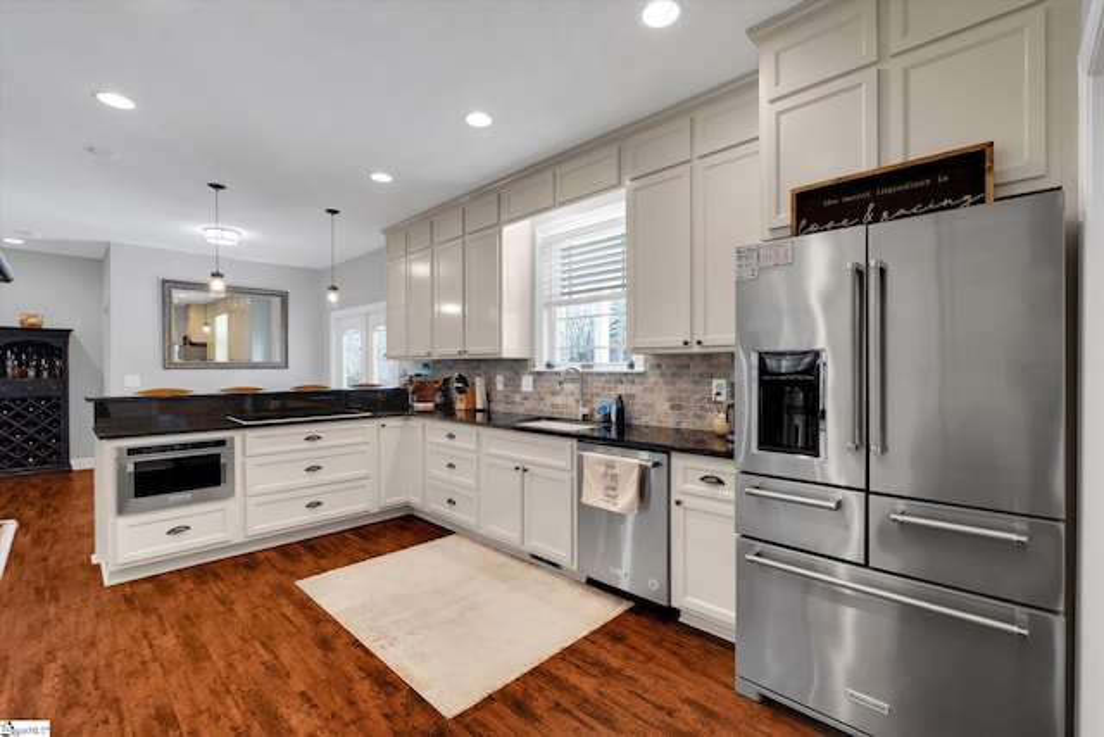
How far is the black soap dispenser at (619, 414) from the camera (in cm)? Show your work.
Edge pixels: (618, 394), (620, 439)
True size ≈ 29.5 cm
Size in pixels = sqrt((620 - 618)^2 + (439 - 394)^2) = 45 px
Focal length ≈ 510 px
Depth = focal length * true size / size in pixels = 510 * 29.5 / 45 = 334.3 cm
